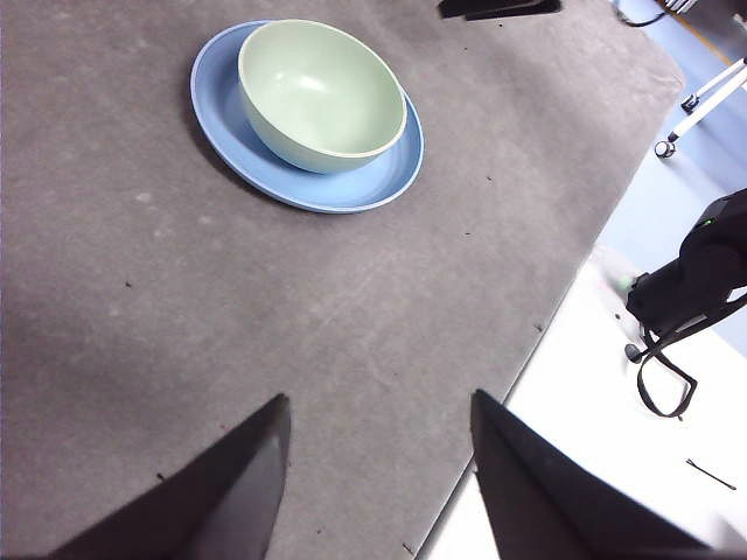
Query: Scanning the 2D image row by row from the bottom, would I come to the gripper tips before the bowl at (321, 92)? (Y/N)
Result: Y.
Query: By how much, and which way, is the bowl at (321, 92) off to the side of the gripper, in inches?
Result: For the bowl at (321, 92): 2.2 inches left.
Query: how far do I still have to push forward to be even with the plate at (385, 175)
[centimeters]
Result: Roughly 36.7 centimeters ahead of the tips.
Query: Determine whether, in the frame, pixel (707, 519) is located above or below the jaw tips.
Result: Pixel (707, 519) appears below the jaw tips in the frame.
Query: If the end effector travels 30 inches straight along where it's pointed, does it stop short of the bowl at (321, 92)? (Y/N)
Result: N
